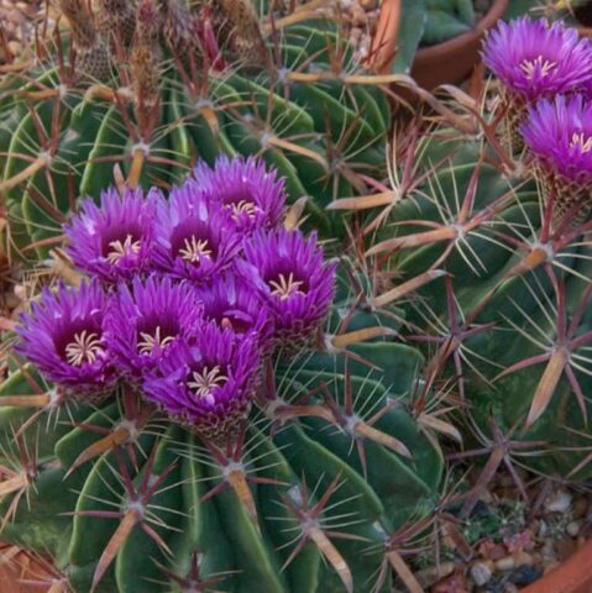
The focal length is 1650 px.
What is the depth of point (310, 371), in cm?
67.0
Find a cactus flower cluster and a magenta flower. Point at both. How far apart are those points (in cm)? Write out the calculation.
Cactus flower cluster: pixel (182, 295), depth ≈ 62.4 cm
Magenta flower: pixel (208, 381), depth ≈ 60.8 cm
Gap in the image plane ≈ 3.3 cm
Depth gap = 62.4 − 60.8 = 1.6 cm
Straight-line distance = √(gap in the image plane² + depth gap²) = √(3.3² + 1.6²) = 3.7 cm
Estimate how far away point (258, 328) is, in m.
0.62
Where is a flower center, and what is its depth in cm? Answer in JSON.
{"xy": [207, 381], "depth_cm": 60.9}
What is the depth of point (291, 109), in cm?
80.5
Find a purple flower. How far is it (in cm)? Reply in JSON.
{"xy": [292, 281], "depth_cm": 64.5}
